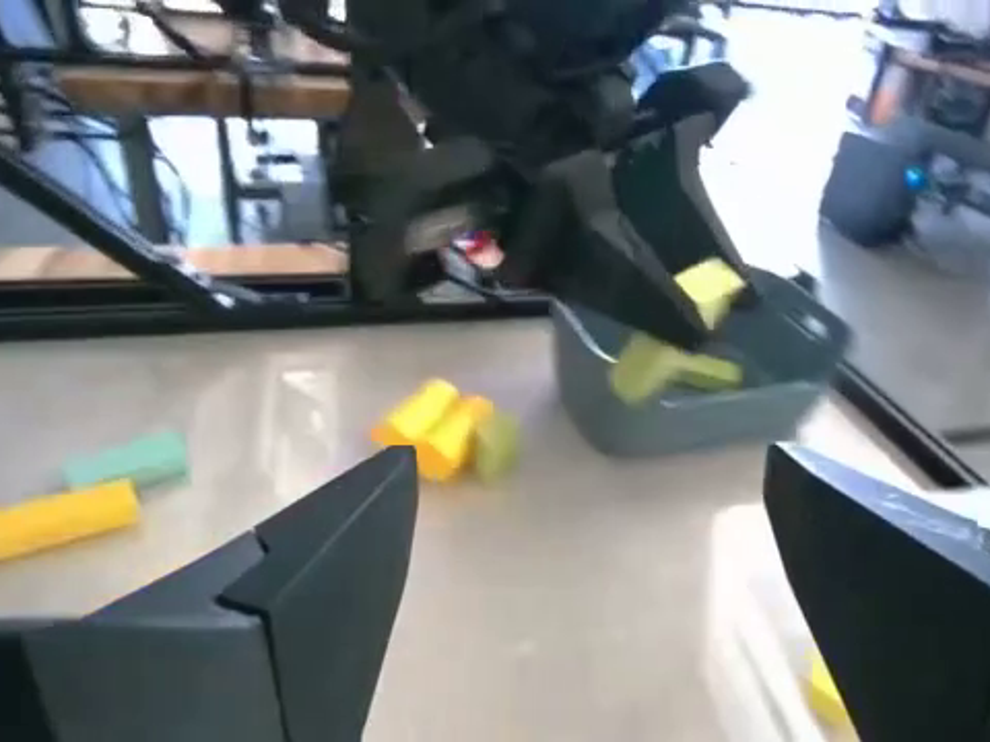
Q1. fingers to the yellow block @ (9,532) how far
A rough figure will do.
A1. 37 cm.

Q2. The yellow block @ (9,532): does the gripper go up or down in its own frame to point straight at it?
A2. Down.

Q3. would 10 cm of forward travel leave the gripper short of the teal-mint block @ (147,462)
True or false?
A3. True.

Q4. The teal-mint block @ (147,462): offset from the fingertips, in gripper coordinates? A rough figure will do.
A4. Left: 25 cm, down: 14 cm, forward: 26 cm.

